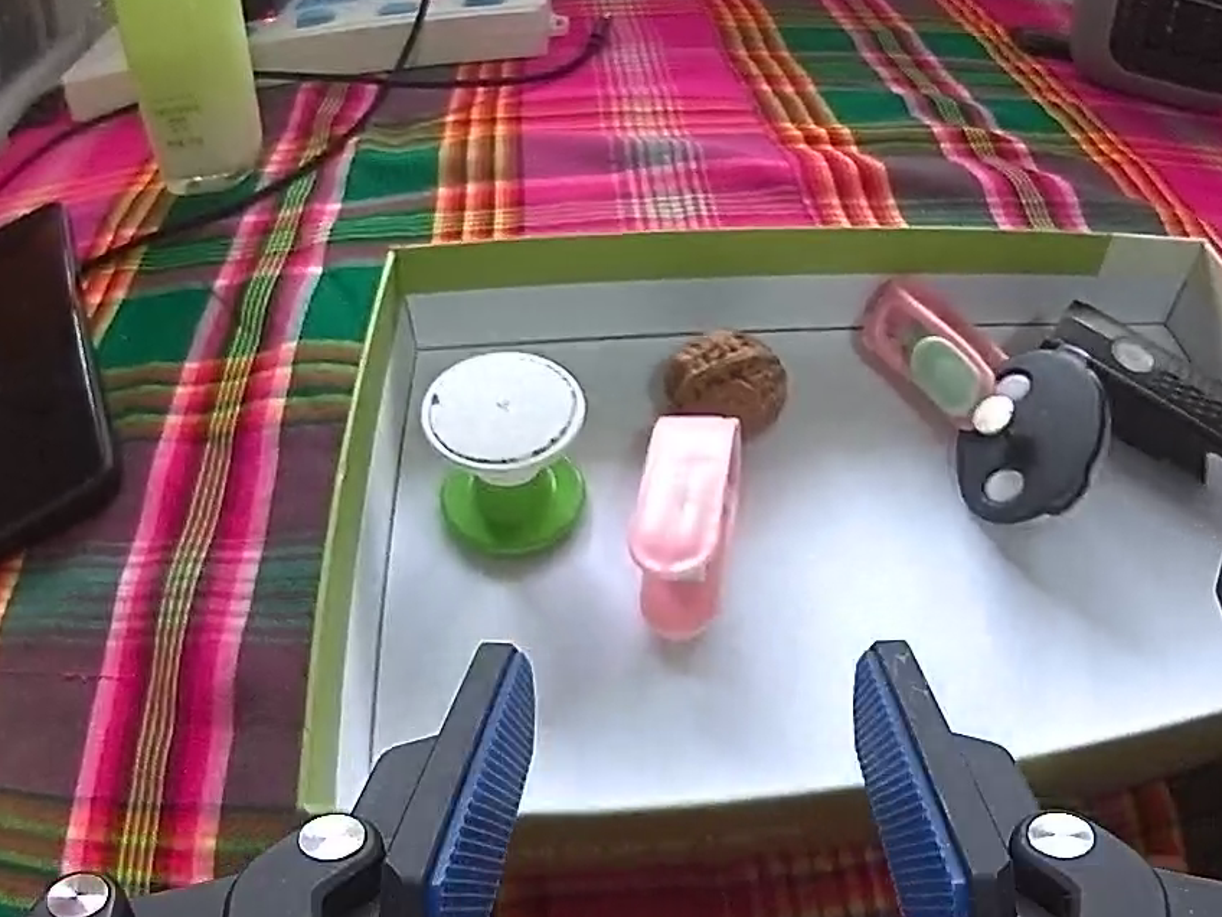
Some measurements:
(1) In this image, would the power strip be right or left of the black phone?
(A) left (B) right
Solution: (B) right
(2) width of the pink clip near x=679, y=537 more than 0.9 centimetres?
(A) Yes (B) No
Solution: (A) Yes
(3) For the power strip to end up at the pink clip, does it shift right or left?
(A) left (B) right
Solution: (B) right
